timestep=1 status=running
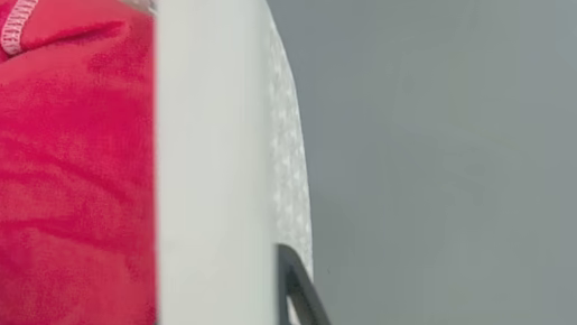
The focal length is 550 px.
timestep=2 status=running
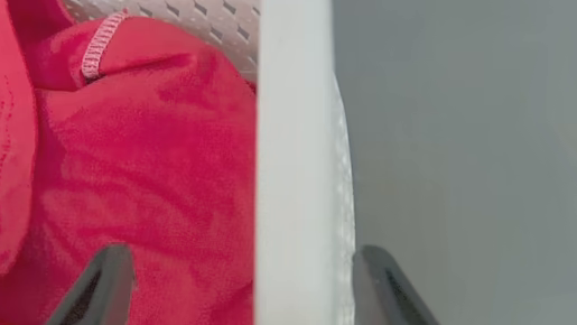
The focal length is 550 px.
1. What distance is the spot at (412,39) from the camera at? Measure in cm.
22.7
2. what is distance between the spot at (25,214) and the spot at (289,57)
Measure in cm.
13.8
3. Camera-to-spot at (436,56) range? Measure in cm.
22.3
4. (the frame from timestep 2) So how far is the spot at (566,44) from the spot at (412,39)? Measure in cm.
5.4
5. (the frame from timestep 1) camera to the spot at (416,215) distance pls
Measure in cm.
19.3
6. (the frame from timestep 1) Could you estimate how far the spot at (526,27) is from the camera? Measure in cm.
19.5
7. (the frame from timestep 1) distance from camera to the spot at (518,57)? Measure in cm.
19.4
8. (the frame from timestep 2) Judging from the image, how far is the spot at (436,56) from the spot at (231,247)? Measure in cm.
11.2
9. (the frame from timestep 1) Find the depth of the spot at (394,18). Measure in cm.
20.7
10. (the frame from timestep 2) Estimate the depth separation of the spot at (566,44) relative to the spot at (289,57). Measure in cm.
13.4
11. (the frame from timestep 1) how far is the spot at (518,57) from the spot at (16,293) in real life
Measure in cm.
17.8
